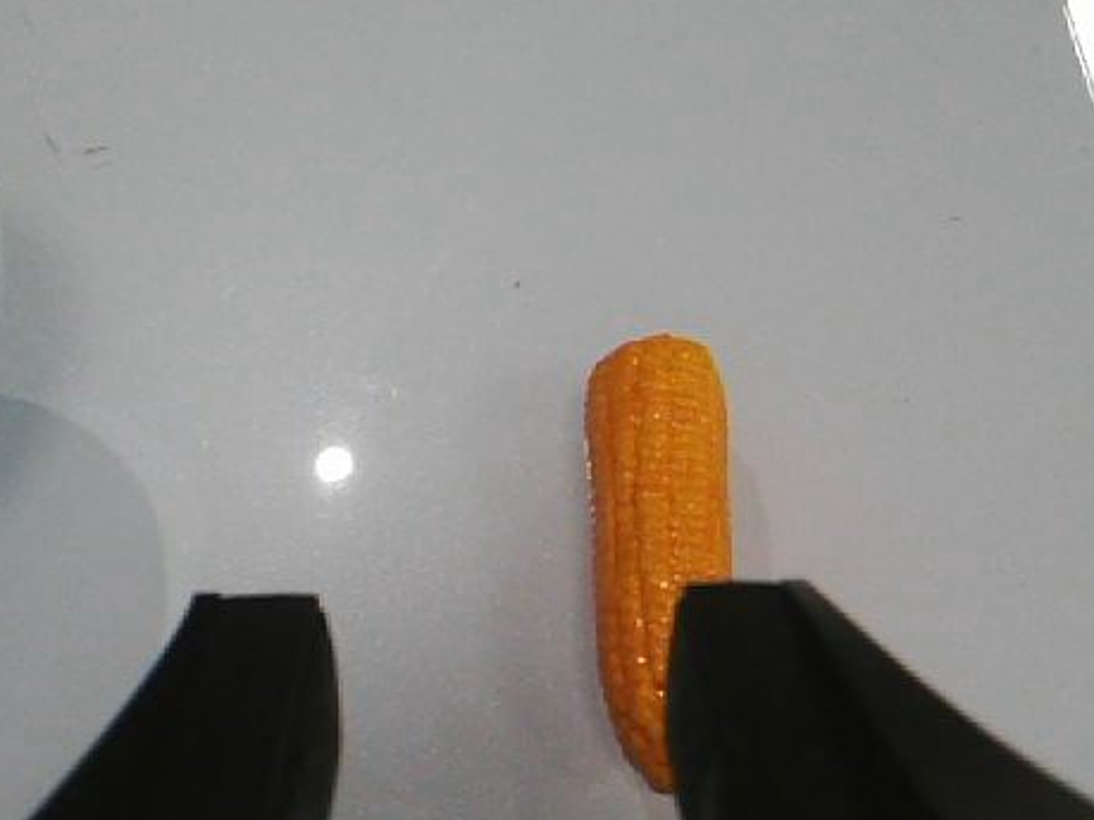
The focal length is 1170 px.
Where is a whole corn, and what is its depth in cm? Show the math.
Position in the image: (659, 480)
Edges: (595, 565), (731, 559)
Size in the image = sqrt((731 - 595)^2 + (565 - 559)^2) = 136 px
Actual size ≈ 3.8 cm
Distance = focal length * actual size / size in the image = 1170 * 3.8 / 136 = 32.7 cm
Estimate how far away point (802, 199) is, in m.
0.447
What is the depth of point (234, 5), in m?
0.552
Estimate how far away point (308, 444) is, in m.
0.408
